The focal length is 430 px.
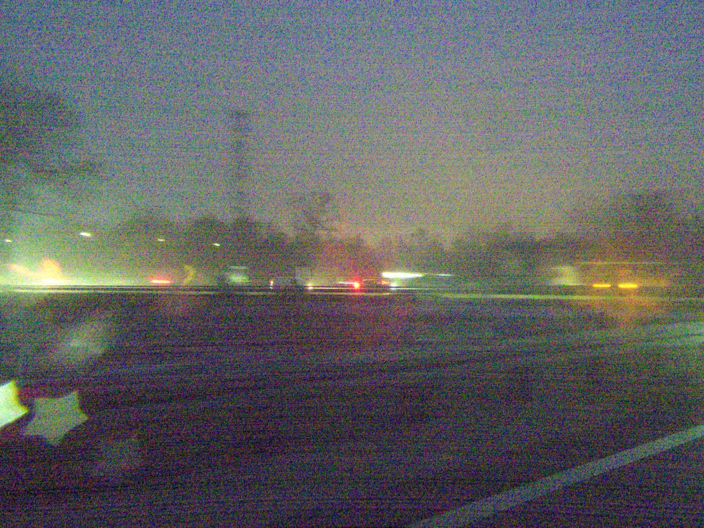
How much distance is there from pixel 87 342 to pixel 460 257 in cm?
755

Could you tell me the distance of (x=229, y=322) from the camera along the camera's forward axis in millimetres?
11797

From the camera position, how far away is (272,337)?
29.7ft

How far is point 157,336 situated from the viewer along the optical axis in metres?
9.24

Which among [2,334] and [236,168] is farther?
[236,168]

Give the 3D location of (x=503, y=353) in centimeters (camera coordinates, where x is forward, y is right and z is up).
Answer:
(415, 149, -84)

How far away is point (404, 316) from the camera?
14.2 meters

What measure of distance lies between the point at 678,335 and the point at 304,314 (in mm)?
10443

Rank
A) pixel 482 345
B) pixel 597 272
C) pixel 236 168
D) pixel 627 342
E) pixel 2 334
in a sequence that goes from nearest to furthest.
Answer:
pixel 482 345, pixel 627 342, pixel 2 334, pixel 236 168, pixel 597 272

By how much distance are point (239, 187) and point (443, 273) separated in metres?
27.3

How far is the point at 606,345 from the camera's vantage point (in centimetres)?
482

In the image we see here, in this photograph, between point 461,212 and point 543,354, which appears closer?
point 461,212

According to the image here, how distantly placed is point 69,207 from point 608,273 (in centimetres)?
5628

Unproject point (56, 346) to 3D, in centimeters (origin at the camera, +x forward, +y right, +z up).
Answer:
(813, -527, -142)

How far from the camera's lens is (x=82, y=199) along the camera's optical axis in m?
28.9

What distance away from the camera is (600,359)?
6.40 meters

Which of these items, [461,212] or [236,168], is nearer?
[461,212]

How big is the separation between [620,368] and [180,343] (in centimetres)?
741

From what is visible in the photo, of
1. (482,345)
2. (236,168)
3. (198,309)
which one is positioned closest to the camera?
(482,345)

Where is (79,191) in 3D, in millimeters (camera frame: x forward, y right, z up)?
(28659, -17136, 4415)

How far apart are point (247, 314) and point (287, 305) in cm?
455

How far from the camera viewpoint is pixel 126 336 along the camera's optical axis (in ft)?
29.9

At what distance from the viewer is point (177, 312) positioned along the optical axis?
14536 millimetres
